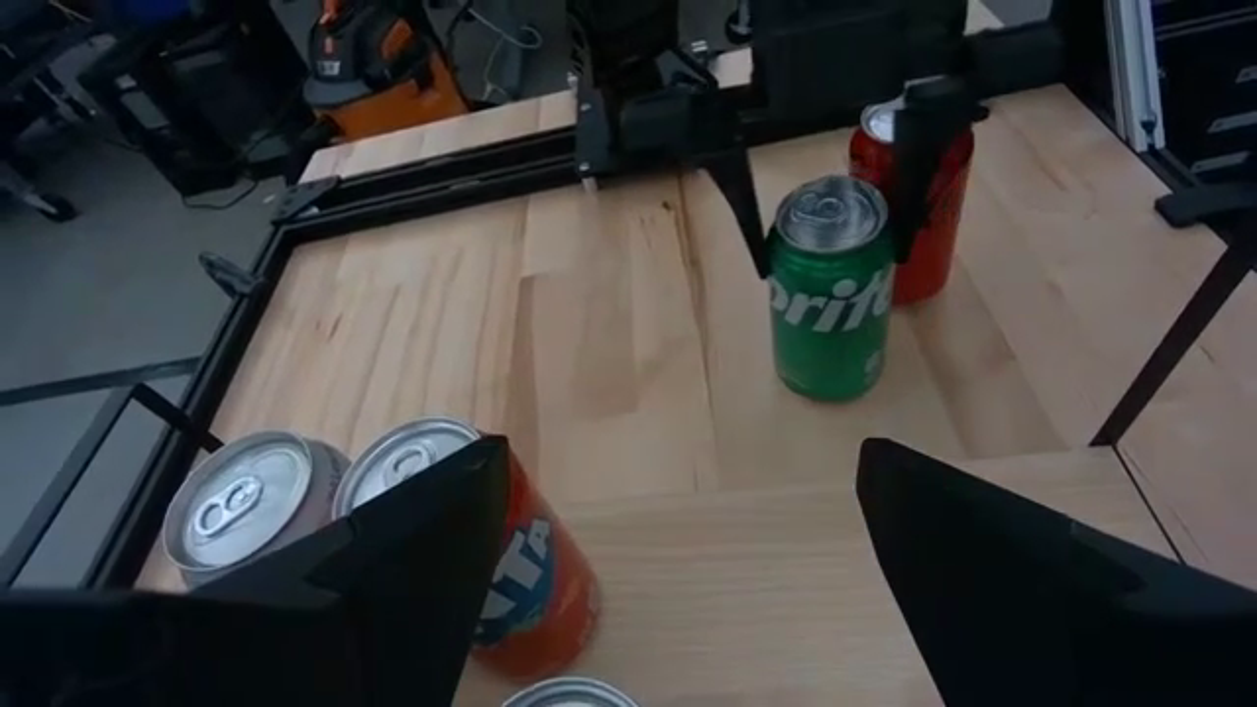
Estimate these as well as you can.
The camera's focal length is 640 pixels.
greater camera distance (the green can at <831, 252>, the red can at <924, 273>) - The red can
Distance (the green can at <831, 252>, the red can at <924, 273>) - 0.132 m
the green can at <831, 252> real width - 0.061 m
